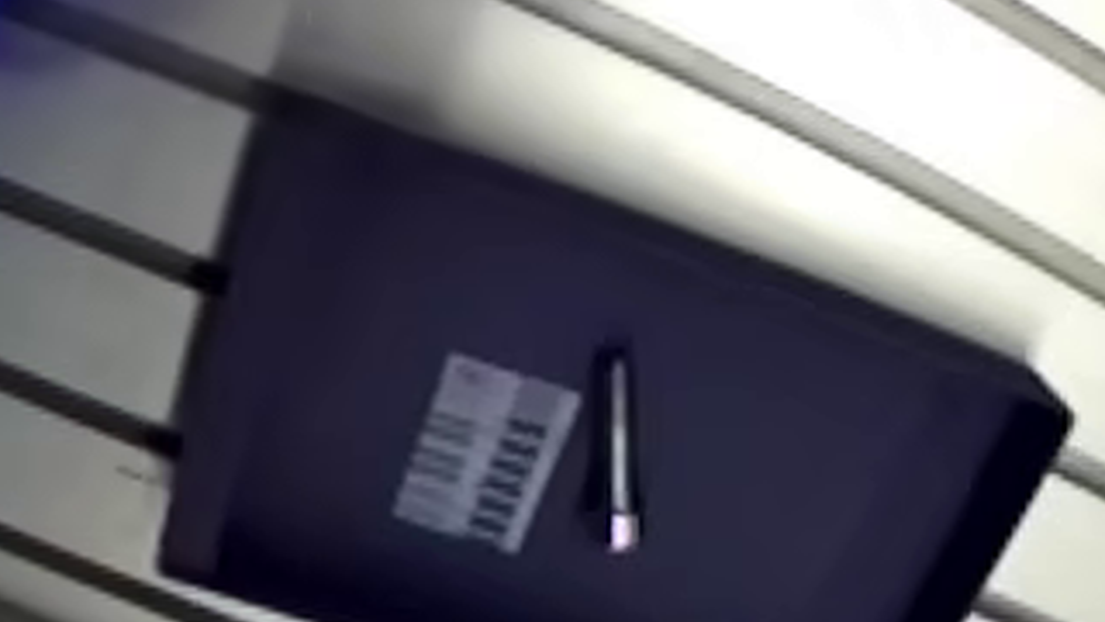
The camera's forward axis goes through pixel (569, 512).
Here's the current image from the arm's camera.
Estimate the offset from the camera to the white barcode label in inches, expressed along x forward, y left, z up. [13.6, 0.7, 1.0]
